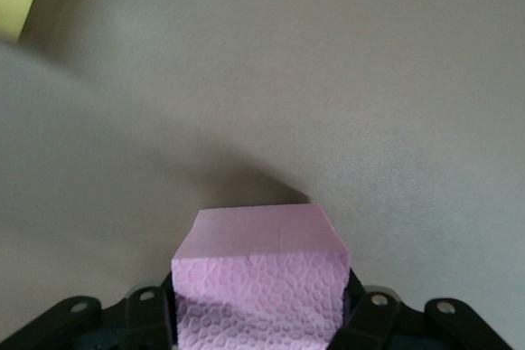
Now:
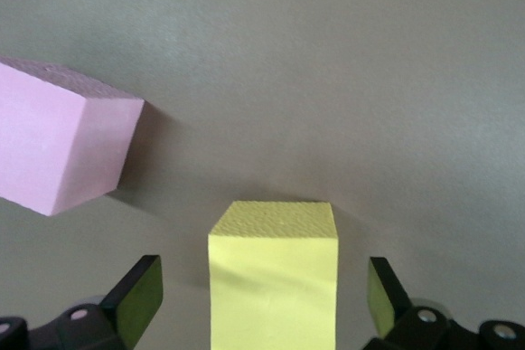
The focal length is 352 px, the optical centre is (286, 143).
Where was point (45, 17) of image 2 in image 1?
out of view
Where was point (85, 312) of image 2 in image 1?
on the gripper
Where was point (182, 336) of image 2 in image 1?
out of view
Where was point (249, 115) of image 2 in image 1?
out of view
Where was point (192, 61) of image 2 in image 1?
out of view
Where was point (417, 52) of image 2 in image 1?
[96, 248]
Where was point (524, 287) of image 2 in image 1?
out of view
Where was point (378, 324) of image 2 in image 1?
on the gripper
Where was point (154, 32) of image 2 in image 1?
out of view
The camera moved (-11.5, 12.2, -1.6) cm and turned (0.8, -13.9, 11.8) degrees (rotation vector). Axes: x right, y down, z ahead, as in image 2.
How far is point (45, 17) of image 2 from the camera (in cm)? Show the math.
In image 1: out of view, so can't triangulate
Depth ≈ 21.7 cm
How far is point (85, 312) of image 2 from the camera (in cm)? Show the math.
In image 1: it moves with the camera, so can't triangulate
Depth ≈ 10.5 cm
